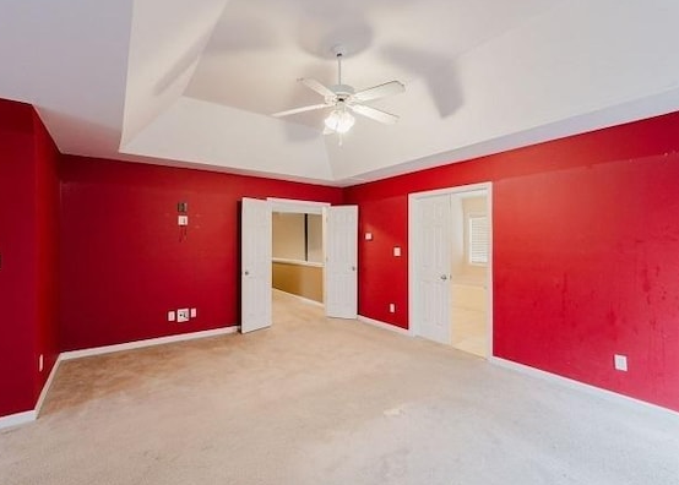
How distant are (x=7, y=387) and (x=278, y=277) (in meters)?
6.71

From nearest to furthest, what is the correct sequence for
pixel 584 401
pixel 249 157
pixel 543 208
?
pixel 584 401 < pixel 543 208 < pixel 249 157

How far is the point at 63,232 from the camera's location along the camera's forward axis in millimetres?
4075

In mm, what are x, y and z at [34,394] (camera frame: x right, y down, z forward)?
(-2472, 1237, 2691)

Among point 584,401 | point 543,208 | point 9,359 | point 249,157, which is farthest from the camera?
point 249,157

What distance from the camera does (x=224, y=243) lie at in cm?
523

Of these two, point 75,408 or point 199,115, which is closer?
point 75,408

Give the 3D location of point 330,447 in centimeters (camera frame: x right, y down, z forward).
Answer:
(-7, 143, 234)

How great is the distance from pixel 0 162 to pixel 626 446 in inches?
199

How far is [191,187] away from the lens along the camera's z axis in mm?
4921

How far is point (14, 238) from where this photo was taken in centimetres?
262

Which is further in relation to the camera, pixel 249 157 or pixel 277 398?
pixel 249 157

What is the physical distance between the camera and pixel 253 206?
5317 mm

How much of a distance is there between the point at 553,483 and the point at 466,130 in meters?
3.08

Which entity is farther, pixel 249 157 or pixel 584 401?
pixel 249 157

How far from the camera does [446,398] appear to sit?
10.2ft

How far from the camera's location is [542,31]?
8.61ft

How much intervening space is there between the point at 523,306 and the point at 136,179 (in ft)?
16.7

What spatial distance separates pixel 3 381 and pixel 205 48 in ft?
10.3

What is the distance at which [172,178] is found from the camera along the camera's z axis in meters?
4.78

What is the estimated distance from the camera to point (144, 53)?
2129mm

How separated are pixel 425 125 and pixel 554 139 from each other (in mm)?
1311

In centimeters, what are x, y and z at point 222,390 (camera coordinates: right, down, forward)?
(-114, 143, 324)
